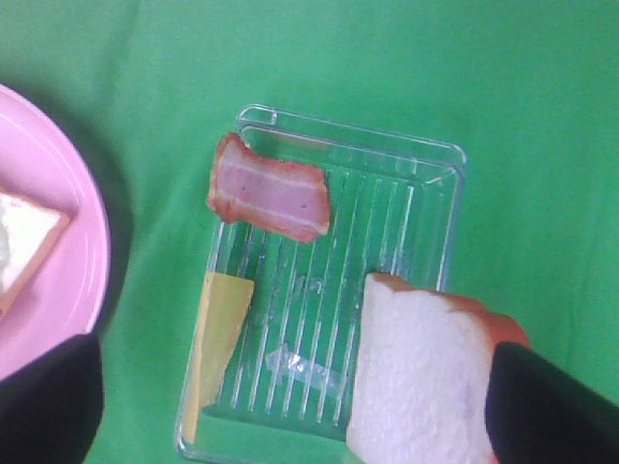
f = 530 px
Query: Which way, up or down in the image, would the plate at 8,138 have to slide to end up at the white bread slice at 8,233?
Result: down
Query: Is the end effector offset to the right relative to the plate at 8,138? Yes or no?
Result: yes
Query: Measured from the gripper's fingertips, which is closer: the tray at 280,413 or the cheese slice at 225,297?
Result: the cheese slice
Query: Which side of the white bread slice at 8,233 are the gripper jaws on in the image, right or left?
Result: right
